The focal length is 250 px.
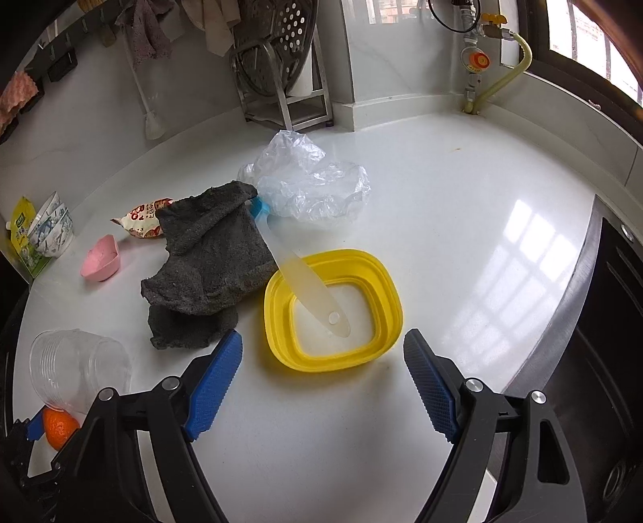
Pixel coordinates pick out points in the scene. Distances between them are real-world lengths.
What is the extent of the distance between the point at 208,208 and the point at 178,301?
0.301 feet

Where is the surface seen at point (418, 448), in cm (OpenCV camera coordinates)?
(4.7, 8.6, 9.3)

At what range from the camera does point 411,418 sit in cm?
10.4

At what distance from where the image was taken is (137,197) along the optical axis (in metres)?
0.316

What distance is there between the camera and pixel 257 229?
6.80 inches

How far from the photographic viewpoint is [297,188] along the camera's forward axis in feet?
0.588

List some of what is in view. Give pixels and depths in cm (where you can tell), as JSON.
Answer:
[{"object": "dark grey cloth", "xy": [205, 258], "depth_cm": 14.9}, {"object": "cup", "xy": [76, 368]}, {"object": "crumpled clear plastic bag", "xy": [310, 181]}, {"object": "yellow tray", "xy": [387, 309], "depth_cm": 13.2}, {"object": "dark sink", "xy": [611, 322]}, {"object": "translucent scoop", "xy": [310, 282], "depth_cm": 13.7}]

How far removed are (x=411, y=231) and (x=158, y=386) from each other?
0.605 ft

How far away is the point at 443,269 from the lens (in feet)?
0.509

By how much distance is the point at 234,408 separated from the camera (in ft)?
0.384

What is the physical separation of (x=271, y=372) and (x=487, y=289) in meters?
0.147

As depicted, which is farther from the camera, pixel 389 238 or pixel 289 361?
pixel 389 238

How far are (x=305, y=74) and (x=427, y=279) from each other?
275 mm

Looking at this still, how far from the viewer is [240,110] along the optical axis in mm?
427

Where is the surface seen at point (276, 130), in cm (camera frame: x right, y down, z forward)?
(-7.8, -24.1, 36.0)

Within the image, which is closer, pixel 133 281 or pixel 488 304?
pixel 488 304

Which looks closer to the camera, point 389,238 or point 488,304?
point 488,304

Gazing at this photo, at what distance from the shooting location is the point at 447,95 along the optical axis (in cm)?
34.4
